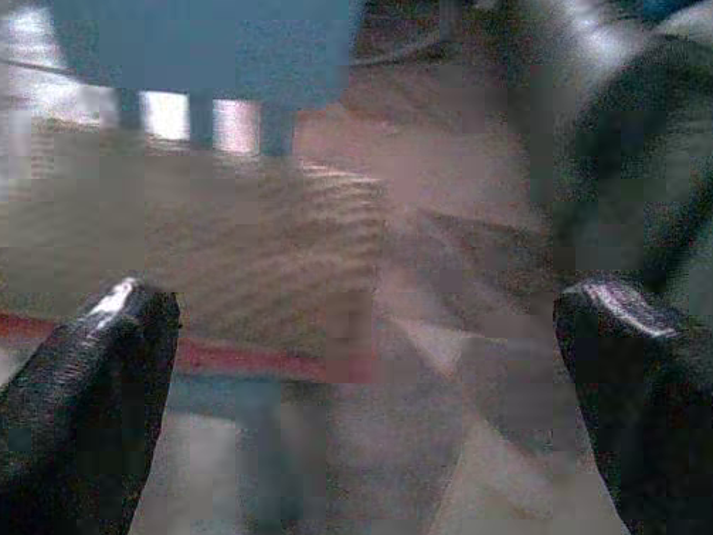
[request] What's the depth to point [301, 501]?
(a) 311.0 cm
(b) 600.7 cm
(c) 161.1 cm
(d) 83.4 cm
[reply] (d)
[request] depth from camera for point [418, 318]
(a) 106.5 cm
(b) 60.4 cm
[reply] (a)
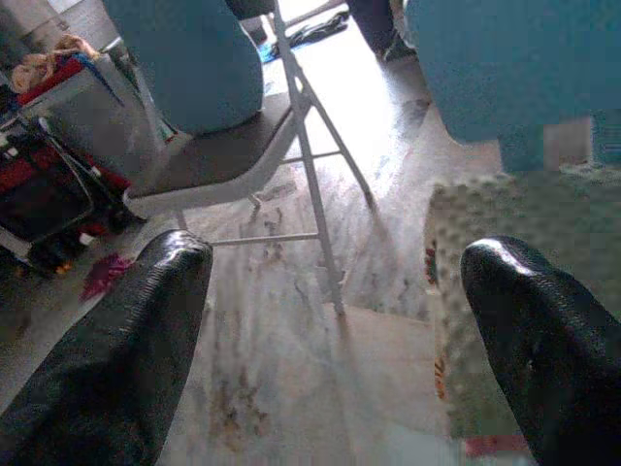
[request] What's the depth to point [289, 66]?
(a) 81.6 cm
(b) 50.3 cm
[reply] (a)
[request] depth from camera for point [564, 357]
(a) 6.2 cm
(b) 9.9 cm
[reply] (a)
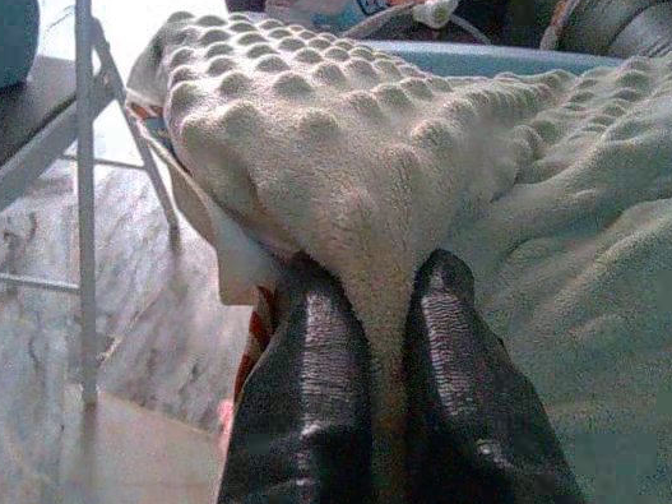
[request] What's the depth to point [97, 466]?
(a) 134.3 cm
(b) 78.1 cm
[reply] (b)
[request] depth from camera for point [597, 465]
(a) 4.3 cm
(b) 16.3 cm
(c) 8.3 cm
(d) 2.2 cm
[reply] (c)
